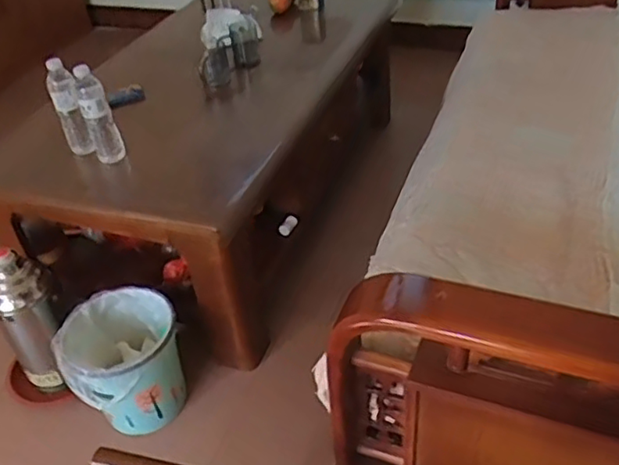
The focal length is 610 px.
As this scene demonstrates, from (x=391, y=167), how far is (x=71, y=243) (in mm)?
1126

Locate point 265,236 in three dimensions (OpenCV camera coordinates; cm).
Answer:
(-11.4, 0.9, 158.5)

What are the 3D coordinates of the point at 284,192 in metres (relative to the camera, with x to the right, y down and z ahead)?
(-0.066, -0.104, 1.580)

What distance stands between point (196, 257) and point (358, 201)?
23.98 inches

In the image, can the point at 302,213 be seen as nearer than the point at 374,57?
Yes

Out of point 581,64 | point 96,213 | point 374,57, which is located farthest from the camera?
point 374,57

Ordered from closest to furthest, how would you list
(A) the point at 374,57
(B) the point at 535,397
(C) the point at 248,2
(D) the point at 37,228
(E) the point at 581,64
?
(B) the point at 535,397 < (D) the point at 37,228 < (E) the point at 581,64 < (C) the point at 248,2 < (A) the point at 374,57

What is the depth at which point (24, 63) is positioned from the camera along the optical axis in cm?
262.2

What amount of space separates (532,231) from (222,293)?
0.652 meters

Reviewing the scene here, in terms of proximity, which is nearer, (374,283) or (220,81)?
(374,283)

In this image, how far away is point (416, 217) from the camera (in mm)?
1270

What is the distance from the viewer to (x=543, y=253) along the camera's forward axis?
3.934 feet

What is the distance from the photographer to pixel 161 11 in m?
2.611

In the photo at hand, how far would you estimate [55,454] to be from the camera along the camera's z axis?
4.167ft

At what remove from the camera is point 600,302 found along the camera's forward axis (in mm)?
1028

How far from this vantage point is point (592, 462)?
0.846 metres

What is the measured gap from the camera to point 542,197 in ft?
4.171

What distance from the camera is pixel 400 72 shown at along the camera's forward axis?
2.269 m

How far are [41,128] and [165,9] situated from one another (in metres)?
0.721

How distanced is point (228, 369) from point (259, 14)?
1056 mm

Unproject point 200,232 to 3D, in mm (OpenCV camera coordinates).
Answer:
(-214, -1, 1200)

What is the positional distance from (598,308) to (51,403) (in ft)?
3.784

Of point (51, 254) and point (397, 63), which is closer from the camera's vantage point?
point (51, 254)
